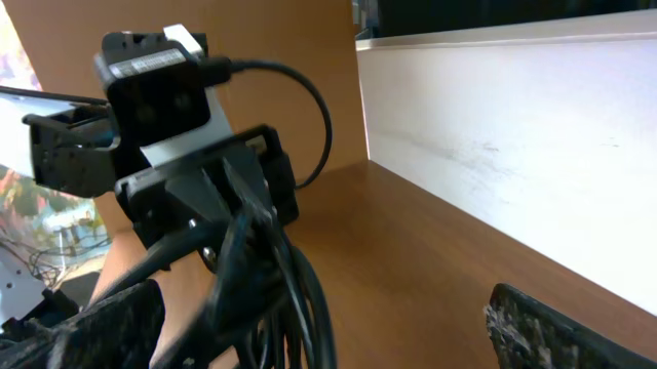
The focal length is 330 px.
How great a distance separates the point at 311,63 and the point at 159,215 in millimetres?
890

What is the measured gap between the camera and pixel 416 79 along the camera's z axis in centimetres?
81.5

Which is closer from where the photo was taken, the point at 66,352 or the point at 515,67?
the point at 66,352

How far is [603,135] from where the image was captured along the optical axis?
46.3 cm

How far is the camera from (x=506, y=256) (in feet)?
2.006

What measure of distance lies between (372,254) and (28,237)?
8.639 feet

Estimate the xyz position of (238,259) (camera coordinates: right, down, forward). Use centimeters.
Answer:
(-3.4, 3.0, 12.8)

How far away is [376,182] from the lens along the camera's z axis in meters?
0.988

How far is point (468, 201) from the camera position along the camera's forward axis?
0.754 metres

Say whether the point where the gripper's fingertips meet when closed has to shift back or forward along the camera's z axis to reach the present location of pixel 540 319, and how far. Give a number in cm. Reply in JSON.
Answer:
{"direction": "back", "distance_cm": 2.1}

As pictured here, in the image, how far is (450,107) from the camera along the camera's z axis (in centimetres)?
72.9

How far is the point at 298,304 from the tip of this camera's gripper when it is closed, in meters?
0.036

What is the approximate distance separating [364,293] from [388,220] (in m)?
0.244

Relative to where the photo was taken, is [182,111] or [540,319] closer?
[540,319]

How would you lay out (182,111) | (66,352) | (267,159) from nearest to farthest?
(66,352), (182,111), (267,159)

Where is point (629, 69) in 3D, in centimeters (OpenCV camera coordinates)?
(38.3, -14.4, 41.7)

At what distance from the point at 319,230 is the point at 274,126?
0.382 metres

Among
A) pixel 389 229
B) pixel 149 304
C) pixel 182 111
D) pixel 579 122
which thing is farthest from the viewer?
pixel 389 229

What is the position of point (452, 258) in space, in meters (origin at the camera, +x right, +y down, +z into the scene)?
(0.239, 0.144, 0.630)

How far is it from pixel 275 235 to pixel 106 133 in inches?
7.96

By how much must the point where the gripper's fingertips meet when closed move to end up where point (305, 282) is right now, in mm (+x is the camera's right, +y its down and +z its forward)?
(-8, 5, 38)

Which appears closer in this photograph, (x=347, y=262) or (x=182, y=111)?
(x=182, y=111)

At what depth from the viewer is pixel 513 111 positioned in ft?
1.918

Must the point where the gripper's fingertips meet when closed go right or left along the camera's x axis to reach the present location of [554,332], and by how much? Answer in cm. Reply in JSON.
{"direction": "right", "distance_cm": 4.8}

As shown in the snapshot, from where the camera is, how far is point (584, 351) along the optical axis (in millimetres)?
61

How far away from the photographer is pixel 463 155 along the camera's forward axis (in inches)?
28.76

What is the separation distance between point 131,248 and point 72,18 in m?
0.547
